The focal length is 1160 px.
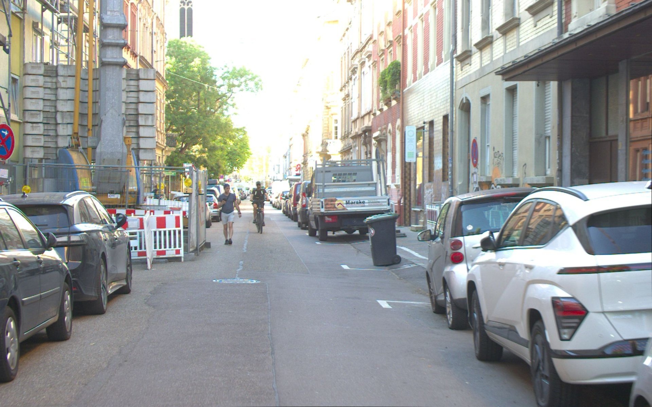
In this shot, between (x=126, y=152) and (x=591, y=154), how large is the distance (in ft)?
35.4

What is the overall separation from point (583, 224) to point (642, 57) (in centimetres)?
1033

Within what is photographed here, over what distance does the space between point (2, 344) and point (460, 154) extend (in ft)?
84.0

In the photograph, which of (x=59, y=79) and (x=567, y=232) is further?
(x=59, y=79)

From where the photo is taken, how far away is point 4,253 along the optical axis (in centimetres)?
907

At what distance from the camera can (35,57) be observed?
3149 centimetres

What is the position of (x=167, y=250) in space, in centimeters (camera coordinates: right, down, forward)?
(-329, 107, 2457)

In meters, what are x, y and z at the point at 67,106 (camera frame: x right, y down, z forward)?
(-6.22, -2.25, 28.19)

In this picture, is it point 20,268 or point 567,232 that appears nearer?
point 567,232

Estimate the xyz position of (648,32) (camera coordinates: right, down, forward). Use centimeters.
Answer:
(406, -208, 1457)

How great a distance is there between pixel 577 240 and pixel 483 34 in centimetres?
2373

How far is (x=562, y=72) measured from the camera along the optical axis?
1979cm

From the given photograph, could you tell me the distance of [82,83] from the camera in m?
28.2

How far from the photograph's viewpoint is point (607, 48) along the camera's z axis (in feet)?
53.7

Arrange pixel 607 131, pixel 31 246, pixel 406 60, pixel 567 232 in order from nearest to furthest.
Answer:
pixel 567 232 → pixel 31 246 → pixel 607 131 → pixel 406 60

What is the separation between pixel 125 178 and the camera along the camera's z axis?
26.7 metres

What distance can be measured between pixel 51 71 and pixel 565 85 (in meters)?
12.5

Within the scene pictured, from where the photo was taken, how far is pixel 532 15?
991 inches

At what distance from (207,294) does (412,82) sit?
99.4 ft

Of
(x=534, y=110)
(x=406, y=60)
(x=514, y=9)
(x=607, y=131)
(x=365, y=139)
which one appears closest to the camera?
(x=607, y=131)

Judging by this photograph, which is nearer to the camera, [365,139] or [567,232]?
[567,232]

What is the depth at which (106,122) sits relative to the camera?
29.0m

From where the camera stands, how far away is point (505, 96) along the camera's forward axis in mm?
27995
